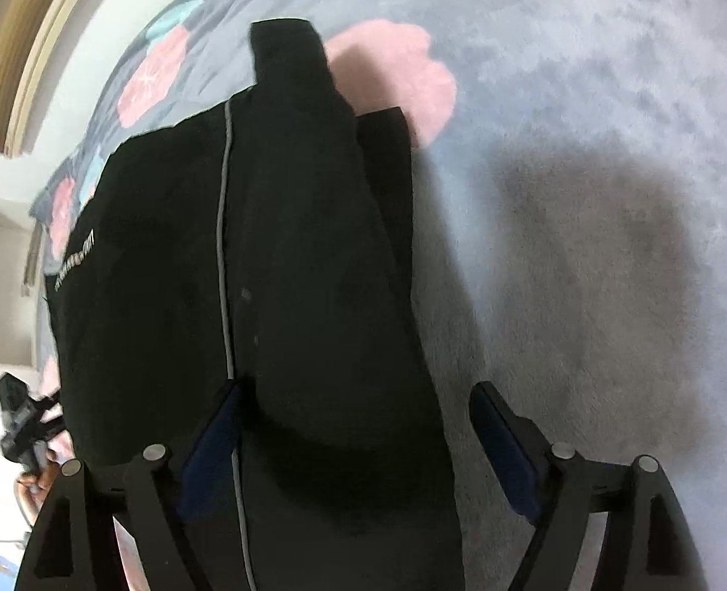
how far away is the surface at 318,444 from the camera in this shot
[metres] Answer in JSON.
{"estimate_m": 0.105}
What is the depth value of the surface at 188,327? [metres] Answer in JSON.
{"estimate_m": 0.144}
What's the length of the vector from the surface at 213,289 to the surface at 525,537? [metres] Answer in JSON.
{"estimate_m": 0.192}
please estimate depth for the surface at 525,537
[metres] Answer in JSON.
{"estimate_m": 0.114}
